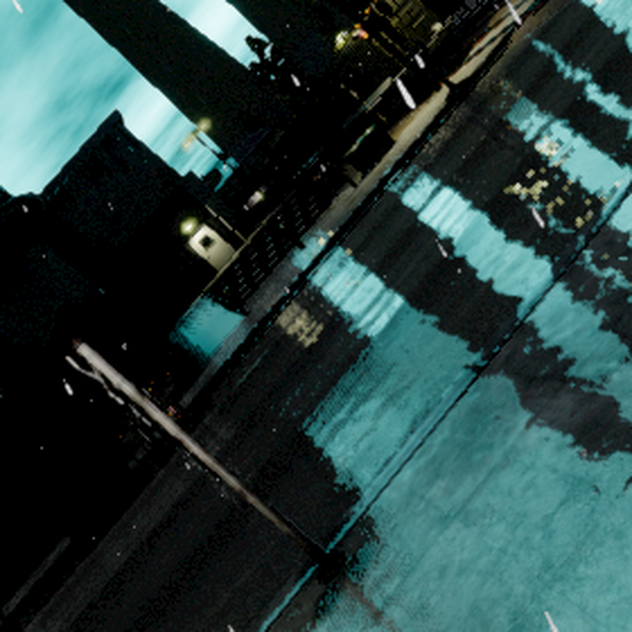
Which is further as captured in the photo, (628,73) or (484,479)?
(628,73)

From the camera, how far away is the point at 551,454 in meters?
5.17

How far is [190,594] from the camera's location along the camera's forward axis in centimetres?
983

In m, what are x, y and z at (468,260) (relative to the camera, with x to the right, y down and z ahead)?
(2.01, -0.82, 10.72)

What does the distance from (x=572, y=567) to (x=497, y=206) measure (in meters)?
7.95

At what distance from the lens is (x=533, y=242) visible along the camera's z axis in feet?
30.1

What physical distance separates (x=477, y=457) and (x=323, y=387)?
6.22m

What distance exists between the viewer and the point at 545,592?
430cm

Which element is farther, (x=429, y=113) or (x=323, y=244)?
(x=429, y=113)

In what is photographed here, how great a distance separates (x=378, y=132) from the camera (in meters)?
27.6

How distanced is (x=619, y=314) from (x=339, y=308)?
9.93 metres

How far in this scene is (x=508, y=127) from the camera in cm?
1495

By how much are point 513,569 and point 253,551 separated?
16.6 ft

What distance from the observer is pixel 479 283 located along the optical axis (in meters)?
9.65

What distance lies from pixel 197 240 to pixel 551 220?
107 ft

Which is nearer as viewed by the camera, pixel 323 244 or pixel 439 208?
pixel 439 208

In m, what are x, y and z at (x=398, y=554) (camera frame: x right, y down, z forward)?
(0.54, 1.74, 5.77)

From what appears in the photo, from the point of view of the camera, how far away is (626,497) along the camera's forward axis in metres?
4.35

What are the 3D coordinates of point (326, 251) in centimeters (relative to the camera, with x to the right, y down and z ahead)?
(15, -205, 2266)

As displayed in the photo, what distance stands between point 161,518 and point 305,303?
282 inches

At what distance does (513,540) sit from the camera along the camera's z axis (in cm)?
483

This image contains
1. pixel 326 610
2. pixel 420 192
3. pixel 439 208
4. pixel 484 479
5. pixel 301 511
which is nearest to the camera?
pixel 484 479

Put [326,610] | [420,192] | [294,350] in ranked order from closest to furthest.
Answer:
[326,610] → [294,350] → [420,192]
